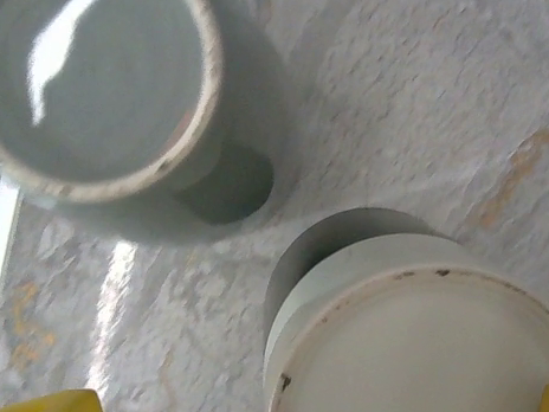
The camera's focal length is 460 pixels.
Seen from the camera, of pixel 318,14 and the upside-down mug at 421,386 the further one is pixel 318,14.
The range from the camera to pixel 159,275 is 8 in.
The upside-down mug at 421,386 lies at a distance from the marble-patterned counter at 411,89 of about 5 in.
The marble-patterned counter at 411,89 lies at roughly 7 in from the camera.
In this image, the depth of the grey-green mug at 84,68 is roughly 4 in.
